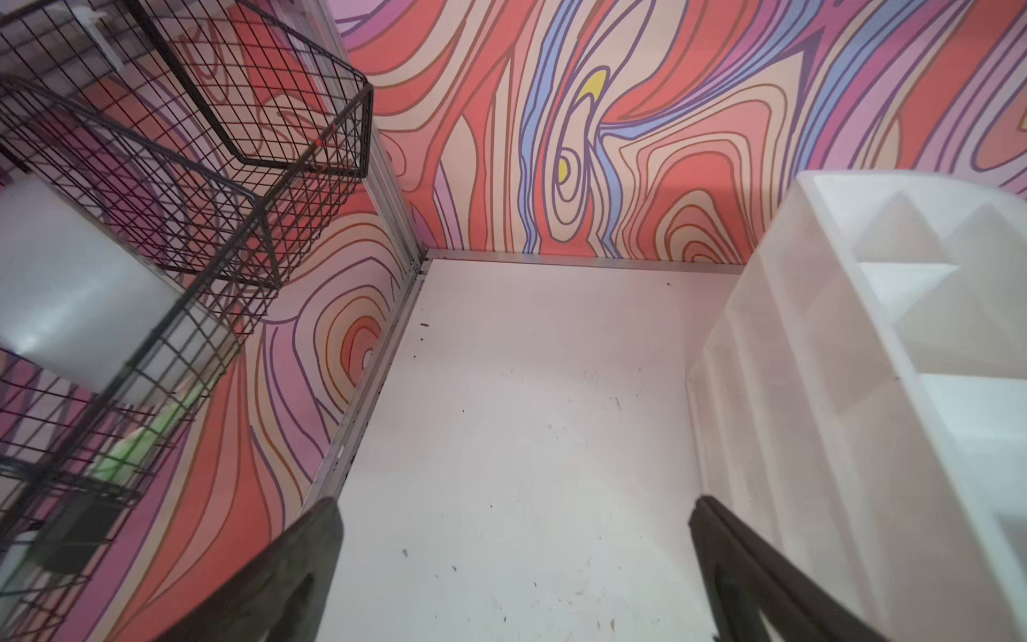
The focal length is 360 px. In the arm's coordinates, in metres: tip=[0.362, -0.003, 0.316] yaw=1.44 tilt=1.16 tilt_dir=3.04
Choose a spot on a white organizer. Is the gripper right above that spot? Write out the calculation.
White organizer: pixel (857, 380)
Where the gripper would land: (543, 597)
Offset right in the image ≈ 0.162 m
Offset up in the image ≈ 0.066 m
Image right, in the arm's axes = (cos(yaw), sin(yaw)) = (cos(1.44), sin(1.44)) = (0.130, 0.991)
Image up, in the arm's axes = (-sin(yaw), cos(yaw)) = (-0.991, 0.130)
Move = offset right × image right + offset up × image up = 0.162 × (0.130, 0.991) + 0.066 × (-0.991, 0.130) = (-0.044, 0.169) m
Goal = tip + move = (0.362, -0.003) + (-0.044, 0.169) = (0.318, 0.166) m
Distance to move = √((-0.044)² + 0.169²) = 0.175 m
Lined up (within 0.02 m)? 0.175 ≥ 0.02, so no
